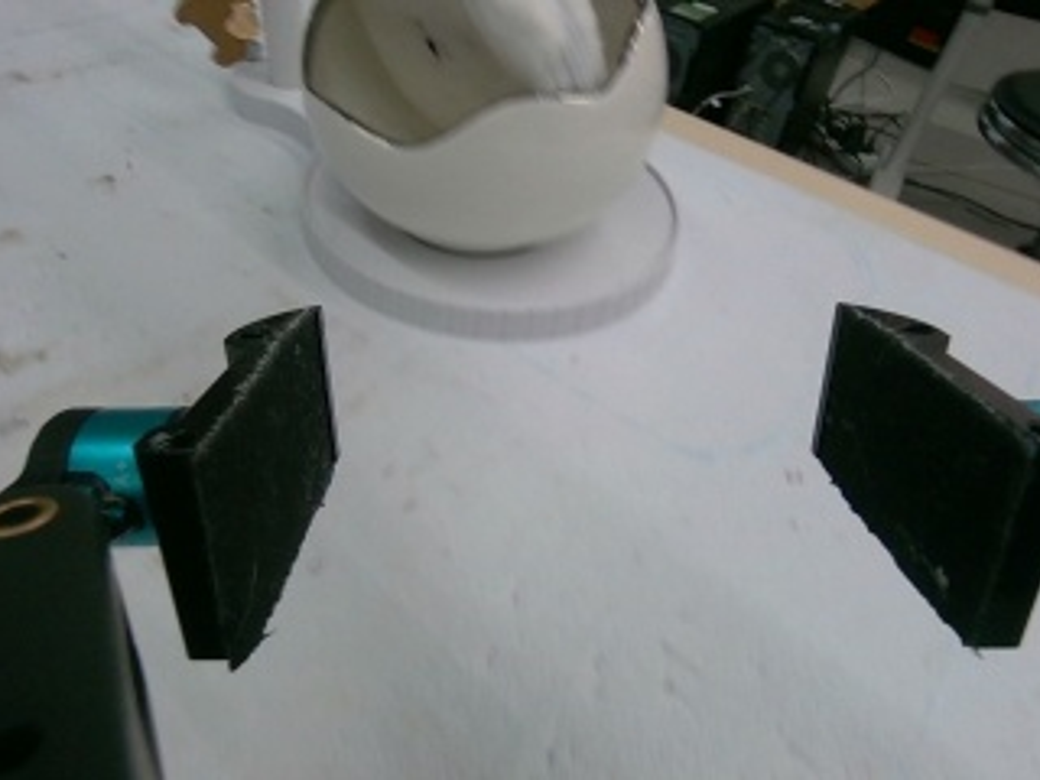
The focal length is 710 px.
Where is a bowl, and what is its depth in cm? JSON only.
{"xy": [482, 164], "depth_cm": 22.3}
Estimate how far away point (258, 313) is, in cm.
26.5
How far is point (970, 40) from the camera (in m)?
1.431
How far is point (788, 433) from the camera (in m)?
0.250
